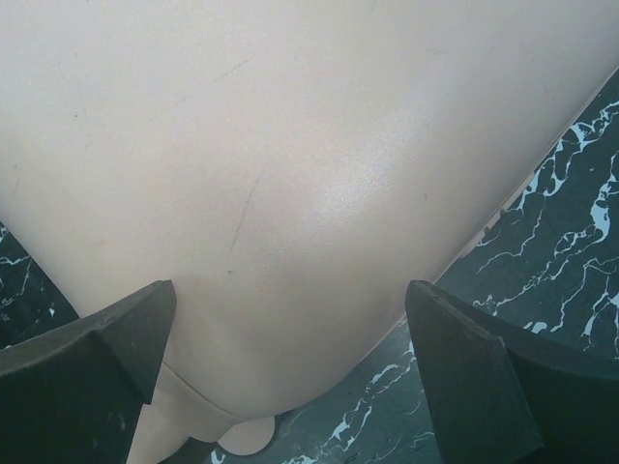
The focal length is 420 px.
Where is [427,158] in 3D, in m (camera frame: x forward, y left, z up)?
(0.158, -0.044, 0.027)

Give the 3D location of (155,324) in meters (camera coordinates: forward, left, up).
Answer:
(0.128, 0.048, -0.029)

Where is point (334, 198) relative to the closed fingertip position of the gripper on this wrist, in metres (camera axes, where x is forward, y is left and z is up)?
(0.005, -0.016, 0.033)

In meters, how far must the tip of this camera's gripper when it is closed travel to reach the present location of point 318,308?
0.01

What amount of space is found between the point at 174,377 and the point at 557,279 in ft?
1.09

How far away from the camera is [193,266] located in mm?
152

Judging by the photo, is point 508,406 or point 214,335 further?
point 214,335

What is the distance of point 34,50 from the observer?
17.3cm

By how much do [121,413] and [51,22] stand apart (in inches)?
6.50

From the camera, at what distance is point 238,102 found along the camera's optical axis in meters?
0.16

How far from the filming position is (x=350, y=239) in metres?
0.15

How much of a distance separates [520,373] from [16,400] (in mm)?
85

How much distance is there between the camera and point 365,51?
0.521 ft

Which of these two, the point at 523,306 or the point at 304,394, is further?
the point at 523,306

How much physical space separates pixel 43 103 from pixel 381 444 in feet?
1.11

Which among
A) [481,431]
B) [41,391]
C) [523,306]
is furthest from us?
[523,306]

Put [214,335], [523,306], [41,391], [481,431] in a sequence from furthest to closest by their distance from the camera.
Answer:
[523,306] → [214,335] → [481,431] → [41,391]

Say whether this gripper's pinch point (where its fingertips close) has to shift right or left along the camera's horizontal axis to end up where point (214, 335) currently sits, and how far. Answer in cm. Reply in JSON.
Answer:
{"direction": "left", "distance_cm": 2.8}

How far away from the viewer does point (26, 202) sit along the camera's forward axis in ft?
0.55

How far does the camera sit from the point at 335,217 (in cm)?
15.4

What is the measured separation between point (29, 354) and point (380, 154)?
0.12m

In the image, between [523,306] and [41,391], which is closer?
[41,391]

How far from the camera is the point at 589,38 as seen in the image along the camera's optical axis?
173 millimetres

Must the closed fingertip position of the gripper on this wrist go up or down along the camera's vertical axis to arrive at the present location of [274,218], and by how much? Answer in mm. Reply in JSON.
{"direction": "up", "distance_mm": 25}

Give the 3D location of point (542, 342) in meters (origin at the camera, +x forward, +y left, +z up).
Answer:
(0.088, -0.048, -0.023)

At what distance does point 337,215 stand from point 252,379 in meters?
0.07

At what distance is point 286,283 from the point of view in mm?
152
